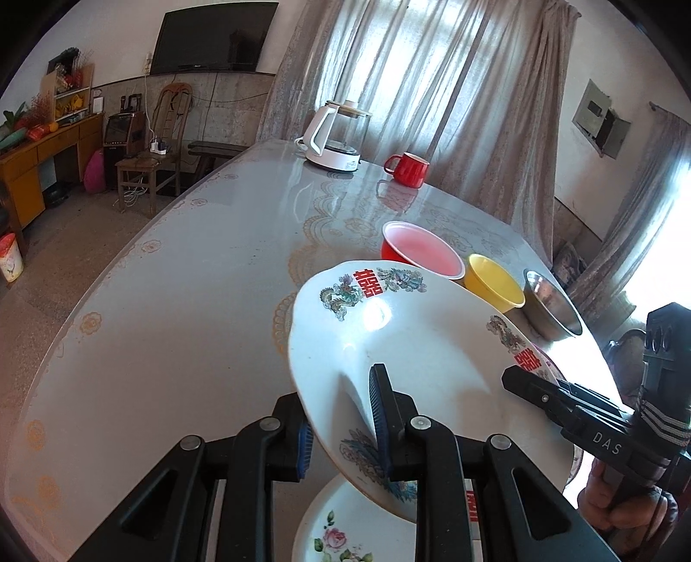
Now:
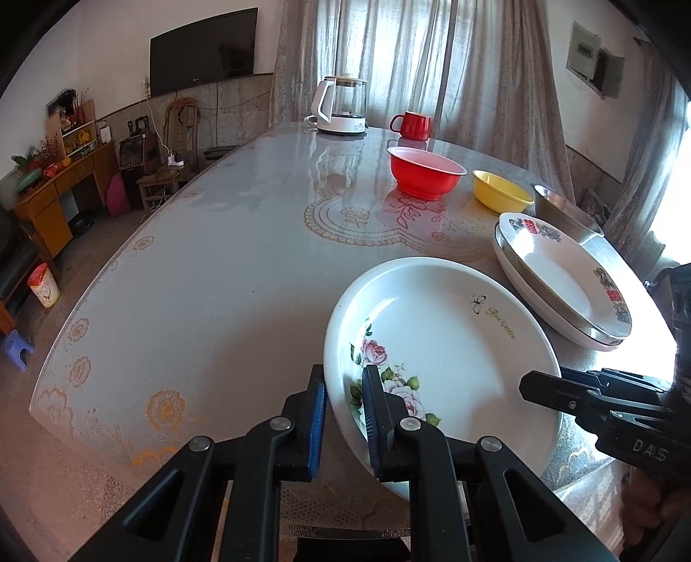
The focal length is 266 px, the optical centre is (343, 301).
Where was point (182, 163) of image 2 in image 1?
[164, 152]
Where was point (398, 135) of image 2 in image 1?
[390, 176]
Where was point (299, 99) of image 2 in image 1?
[294, 107]
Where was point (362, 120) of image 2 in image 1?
[356, 157]
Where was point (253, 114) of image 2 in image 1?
[245, 114]
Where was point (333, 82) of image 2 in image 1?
[334, 110]
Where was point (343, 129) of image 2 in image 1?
[334, 164]
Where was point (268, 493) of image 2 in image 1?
on the gripper
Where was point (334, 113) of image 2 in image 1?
[327, 145]
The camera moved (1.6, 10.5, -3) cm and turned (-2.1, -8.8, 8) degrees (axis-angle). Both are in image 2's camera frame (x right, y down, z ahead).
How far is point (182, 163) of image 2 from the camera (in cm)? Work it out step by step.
Match in image 1: (164, 152)
Lens distortion: too large to triangulate
Depth by eye ~ 157.5 cm
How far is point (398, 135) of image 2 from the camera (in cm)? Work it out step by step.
Match in image 1: (390, 176)
Lens distortion: too large to triangulate
Depth by eye ~ 70.0 cm
